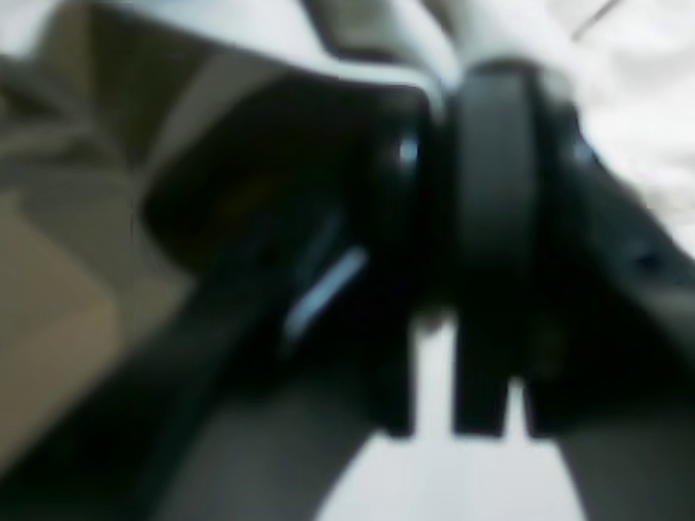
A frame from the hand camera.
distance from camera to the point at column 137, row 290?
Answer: 25.8cm
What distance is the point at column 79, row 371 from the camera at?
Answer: 25.8cm
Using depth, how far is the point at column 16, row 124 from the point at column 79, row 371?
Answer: 7.0cm
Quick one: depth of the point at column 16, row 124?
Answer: 24.1cm
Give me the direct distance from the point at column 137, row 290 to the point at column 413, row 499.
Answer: 10.9cm
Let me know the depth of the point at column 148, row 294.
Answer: 25.8cm
